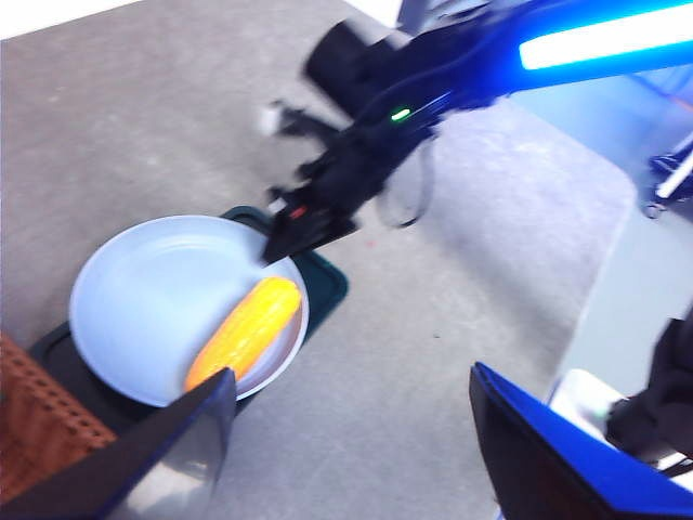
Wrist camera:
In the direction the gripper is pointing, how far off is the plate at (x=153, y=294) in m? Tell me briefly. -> I'd say 0.331m.
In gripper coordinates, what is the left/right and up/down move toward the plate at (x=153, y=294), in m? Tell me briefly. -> Shift 0.196m left and 0.127m down.
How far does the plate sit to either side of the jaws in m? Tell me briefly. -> That's 0.196m left.
